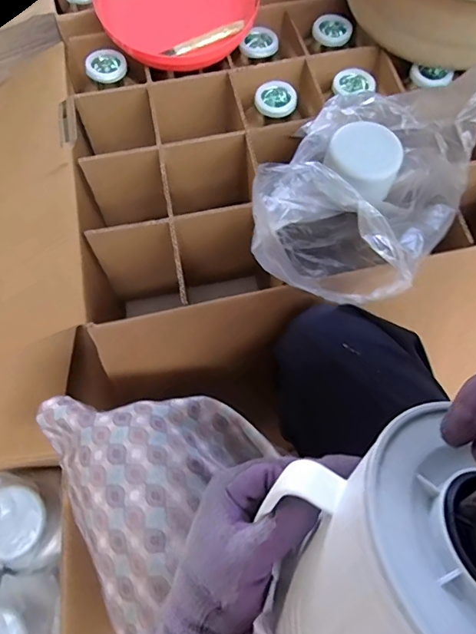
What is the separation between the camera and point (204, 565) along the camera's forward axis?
0.913 ft

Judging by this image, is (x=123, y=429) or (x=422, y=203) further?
(x=422, y=203)

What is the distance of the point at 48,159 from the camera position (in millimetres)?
639

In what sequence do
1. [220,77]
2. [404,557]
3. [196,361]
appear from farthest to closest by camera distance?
[220,77]
[196,361]
[404,557]

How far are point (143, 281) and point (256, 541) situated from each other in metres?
0.475

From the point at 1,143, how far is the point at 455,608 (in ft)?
2.339

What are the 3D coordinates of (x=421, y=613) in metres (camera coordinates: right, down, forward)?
(0.065, 0.105, 0.170)

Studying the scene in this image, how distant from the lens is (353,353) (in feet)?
1.404

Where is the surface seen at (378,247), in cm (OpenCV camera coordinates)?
(14.4, -7.1, 46.9)

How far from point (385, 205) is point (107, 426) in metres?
0.383

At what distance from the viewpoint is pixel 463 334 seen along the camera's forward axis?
0.603 metres

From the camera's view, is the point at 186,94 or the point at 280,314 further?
the point at 186,94

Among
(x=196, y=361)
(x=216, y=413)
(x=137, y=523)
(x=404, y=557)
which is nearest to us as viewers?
(x=404, y=557)

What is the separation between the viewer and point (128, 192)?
0.729 m

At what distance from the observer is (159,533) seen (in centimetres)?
38.0

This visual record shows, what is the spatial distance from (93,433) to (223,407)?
0.131m

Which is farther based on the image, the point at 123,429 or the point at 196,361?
the point at 196,361

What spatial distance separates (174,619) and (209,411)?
214 millimetres

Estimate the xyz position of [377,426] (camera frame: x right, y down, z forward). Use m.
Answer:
(0.129, 0.101, 0.433)

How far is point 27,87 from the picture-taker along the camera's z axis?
0.648m

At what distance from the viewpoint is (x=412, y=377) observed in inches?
17.45

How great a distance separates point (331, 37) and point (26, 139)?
48.2cm

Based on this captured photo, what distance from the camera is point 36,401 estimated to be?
2.082 ft
